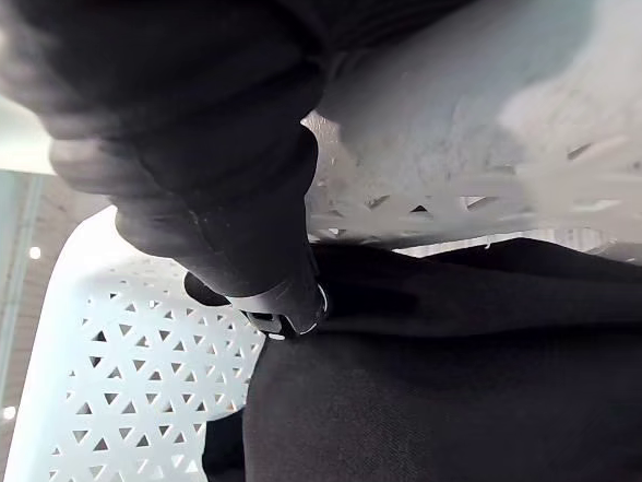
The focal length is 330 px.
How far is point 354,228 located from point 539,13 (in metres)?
0.059

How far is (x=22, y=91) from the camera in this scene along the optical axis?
4.3 centimetres

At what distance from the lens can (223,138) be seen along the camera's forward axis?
0.052 meters

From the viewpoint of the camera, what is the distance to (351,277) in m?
0.107

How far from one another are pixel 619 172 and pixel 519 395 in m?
0.066

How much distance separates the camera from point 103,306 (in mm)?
133

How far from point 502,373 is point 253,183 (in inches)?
3.56

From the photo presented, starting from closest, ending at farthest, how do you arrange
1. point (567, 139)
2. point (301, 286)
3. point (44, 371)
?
1. point (567, 139)
2. point (301, 286)
3. point (44, 371)

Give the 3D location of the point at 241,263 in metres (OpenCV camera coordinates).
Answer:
(-0.017, 0.005, 0.070)

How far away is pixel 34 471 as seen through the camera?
0.110 m

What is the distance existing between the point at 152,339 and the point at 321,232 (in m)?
0.101

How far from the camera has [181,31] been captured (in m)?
0.041

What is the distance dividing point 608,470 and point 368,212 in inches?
3.85

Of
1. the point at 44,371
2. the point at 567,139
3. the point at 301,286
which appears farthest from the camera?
the point at 44,371

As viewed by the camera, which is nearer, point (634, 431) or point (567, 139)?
point (567, 139)

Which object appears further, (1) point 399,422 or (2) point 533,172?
(1) point 399,422

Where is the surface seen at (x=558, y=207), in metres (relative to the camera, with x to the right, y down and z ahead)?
(0.051, -0.007, 0.072)

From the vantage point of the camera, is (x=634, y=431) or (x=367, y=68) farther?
(x=634, y=431)

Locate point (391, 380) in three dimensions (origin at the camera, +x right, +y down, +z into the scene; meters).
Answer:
(0.022, 0.044, 0.101)

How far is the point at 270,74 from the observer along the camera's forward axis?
0.169ft

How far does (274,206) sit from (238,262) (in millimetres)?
15

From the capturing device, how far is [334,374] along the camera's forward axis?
0.107 m

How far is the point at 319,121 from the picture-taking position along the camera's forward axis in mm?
74
